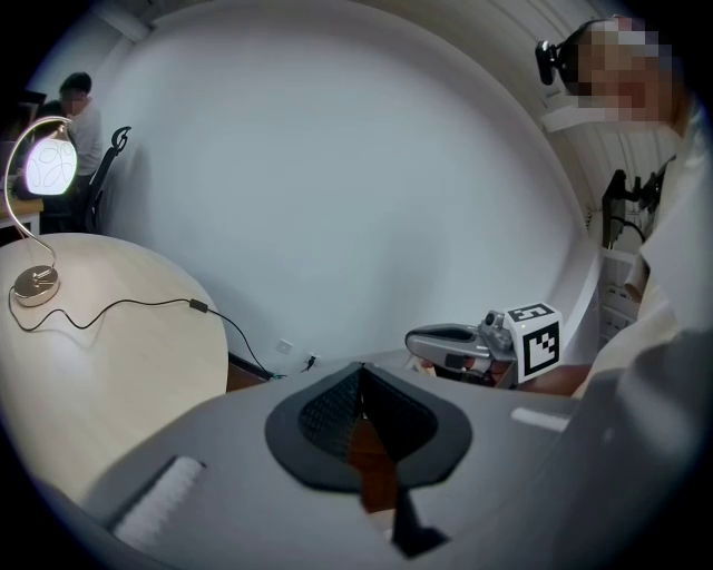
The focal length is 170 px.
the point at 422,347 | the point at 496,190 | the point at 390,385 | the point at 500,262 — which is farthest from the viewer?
the point at 500,262

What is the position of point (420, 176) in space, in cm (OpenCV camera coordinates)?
(30.5, -52.9, 73.2)

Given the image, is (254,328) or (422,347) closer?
(422,347)

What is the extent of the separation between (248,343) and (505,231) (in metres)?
1.77

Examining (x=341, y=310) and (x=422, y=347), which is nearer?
(x=422, y=347)

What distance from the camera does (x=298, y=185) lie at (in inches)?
27.90

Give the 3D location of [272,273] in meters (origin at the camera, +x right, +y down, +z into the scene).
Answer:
(-0.452, -0.046, 0.817)

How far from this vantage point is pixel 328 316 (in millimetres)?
910

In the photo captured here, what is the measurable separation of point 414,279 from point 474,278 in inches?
15.77

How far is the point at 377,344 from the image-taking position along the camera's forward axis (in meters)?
0.99

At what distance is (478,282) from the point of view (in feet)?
3.03

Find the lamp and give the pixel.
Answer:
[50,165]

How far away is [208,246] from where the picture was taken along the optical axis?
72.9 cm

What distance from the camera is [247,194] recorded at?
686 millimetres

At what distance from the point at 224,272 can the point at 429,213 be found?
113.9 cm

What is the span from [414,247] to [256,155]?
0.93 metres

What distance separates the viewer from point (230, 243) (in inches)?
29.27

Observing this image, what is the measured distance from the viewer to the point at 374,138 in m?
0.67
